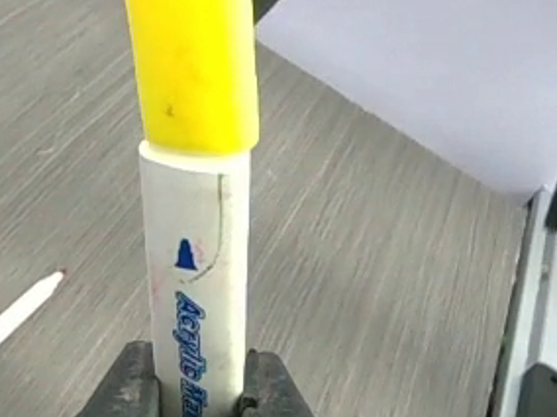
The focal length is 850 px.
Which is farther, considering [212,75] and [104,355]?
[104,355]

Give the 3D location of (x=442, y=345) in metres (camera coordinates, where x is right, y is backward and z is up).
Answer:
(0.097, -0.511, -0.083)

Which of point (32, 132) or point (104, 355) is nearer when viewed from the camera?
point (104, 355)

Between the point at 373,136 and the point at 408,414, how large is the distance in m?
0.249

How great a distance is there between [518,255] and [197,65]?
57.0 centimetres

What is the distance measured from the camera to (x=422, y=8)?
2.109 ft

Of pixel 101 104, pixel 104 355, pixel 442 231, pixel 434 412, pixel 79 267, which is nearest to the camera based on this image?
pixel 104 355

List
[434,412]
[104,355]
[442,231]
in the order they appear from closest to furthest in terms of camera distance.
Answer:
[104,355] < [434,412] < [442,231]

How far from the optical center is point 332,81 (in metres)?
0.691

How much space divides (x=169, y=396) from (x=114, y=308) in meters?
0.310

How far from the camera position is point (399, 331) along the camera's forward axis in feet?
1.646

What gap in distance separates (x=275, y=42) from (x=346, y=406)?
341mm

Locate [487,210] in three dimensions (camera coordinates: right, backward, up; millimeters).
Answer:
(154, -647, -2)

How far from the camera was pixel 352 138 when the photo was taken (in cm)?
63.0

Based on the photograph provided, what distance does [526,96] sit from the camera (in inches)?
25.80

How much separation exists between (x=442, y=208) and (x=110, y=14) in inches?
10.72

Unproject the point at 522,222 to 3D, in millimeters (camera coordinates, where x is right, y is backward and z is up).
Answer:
(183, -656, -11)

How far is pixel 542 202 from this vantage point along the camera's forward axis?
685 mm

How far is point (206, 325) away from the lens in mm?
106

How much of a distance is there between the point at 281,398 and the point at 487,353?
43.8cm

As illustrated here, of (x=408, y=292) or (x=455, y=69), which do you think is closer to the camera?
(x=408, y=292)

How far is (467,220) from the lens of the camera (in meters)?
0.622

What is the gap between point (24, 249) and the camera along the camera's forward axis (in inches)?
16.39
